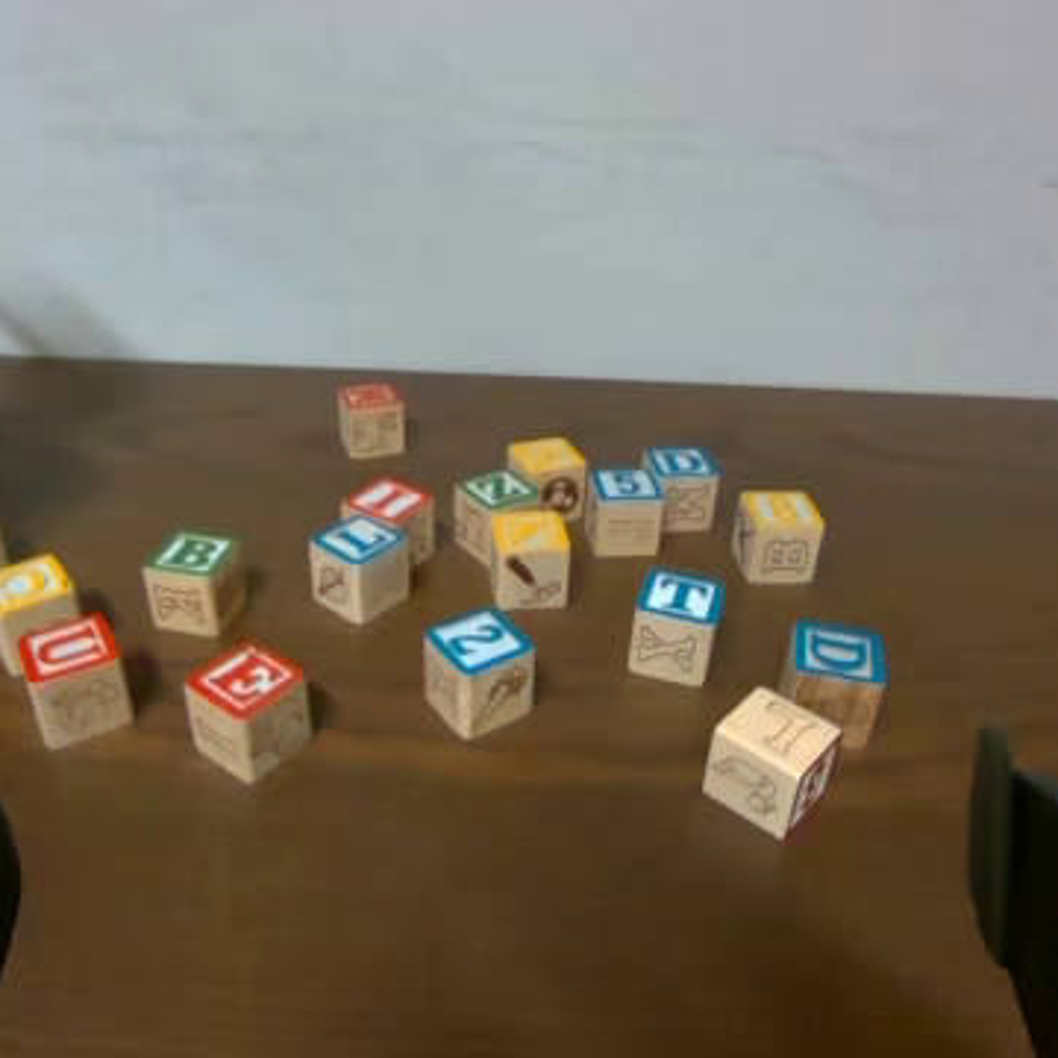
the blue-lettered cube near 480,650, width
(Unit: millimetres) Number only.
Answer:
39
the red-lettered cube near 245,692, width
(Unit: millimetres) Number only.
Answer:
43
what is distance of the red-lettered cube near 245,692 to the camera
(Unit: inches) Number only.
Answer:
12.4
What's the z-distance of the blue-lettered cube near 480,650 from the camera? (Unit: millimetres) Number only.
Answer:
333
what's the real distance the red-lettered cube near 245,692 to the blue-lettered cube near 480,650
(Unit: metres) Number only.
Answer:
0.080
